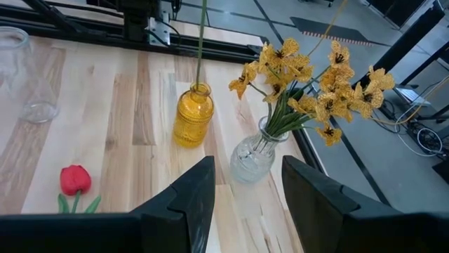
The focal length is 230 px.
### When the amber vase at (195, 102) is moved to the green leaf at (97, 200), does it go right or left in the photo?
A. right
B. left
B

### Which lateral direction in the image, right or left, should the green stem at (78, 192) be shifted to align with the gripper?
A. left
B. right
B

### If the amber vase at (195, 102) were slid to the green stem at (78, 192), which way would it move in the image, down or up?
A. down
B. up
A

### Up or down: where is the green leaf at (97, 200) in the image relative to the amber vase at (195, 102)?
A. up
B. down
B

